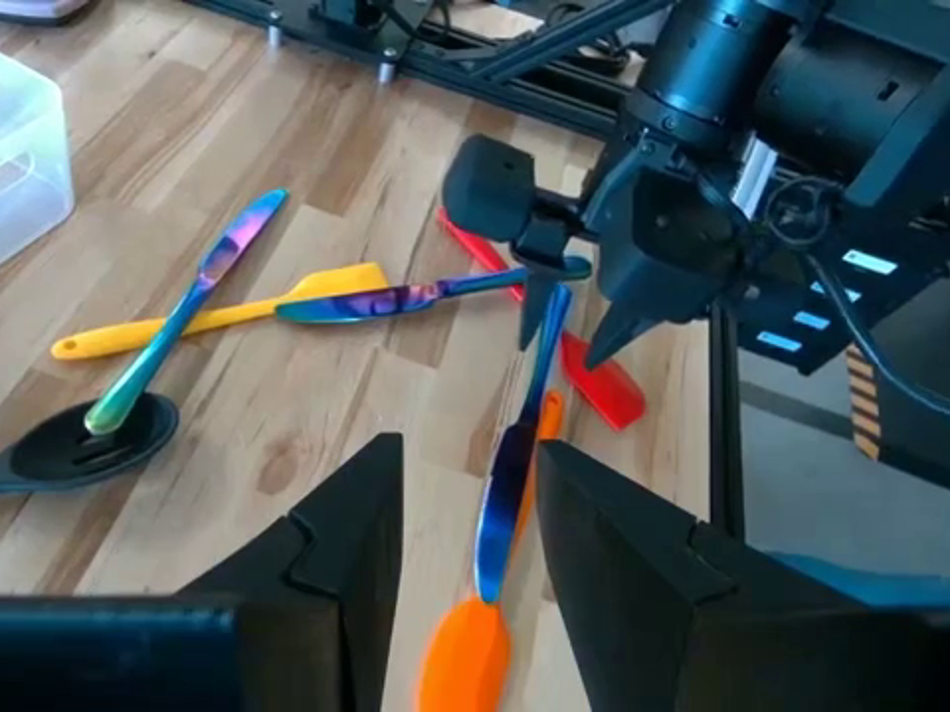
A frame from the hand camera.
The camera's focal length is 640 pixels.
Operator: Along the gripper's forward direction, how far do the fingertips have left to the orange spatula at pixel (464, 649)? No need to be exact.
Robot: approximately 148 mm
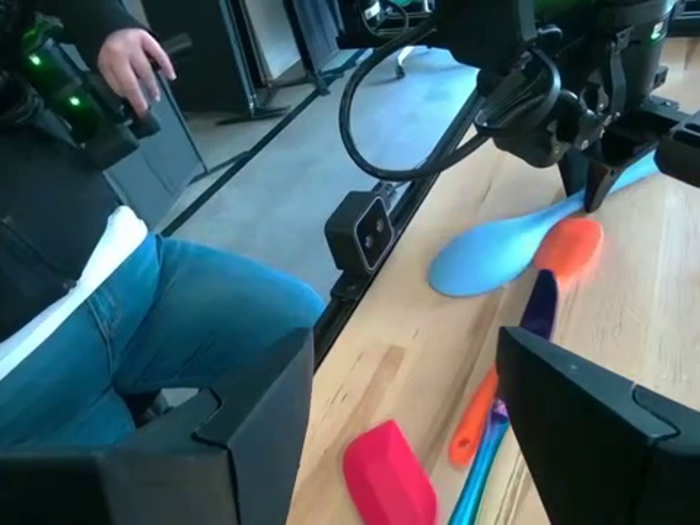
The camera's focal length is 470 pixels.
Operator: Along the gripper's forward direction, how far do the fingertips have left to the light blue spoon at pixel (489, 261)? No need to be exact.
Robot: approximately 221 mm
